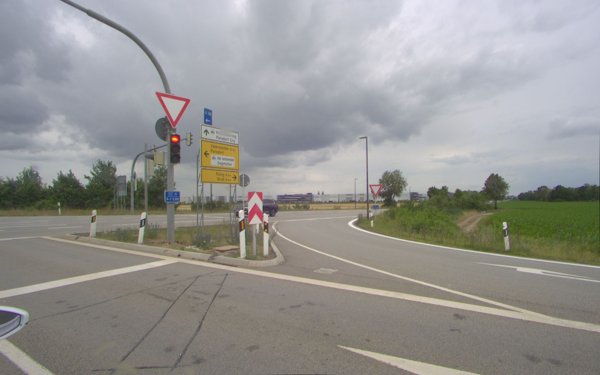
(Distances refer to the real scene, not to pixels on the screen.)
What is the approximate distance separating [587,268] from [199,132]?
12.7m

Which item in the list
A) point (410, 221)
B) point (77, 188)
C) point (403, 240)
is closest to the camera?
point (403, 240)

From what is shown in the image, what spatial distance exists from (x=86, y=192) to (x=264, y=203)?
40.6m

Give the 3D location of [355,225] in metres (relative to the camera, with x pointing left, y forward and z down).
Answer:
(-4.08, 22.60, 2.29)

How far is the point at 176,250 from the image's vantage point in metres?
8.12

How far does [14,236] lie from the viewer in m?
11.6

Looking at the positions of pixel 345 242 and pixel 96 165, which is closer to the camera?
pixel 345 242

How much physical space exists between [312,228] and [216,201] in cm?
2925

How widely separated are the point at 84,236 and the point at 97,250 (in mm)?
3139

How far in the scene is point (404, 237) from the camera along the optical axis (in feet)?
49.0

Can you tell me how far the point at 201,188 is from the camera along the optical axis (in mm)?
12331

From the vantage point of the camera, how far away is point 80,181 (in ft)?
129

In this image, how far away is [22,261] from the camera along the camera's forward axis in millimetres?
7179

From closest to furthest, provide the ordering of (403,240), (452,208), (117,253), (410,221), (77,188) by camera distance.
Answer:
(117,253), (403,240), (410,221), (77,188), (452,208)

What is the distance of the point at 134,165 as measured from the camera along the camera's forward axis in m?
30.1

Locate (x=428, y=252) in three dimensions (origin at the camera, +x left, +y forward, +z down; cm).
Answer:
(-404, 967, 179)

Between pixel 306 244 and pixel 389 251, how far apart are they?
9.06ft

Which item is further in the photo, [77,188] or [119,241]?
[77,188]

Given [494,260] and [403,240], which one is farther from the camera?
[403,240]

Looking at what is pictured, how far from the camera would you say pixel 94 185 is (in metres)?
39.7

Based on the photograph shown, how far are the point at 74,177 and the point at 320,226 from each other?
36.5 m

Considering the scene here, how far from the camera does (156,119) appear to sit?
9.81 meters

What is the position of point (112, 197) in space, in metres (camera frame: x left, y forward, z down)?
(24.13, 39.45, 0.47)
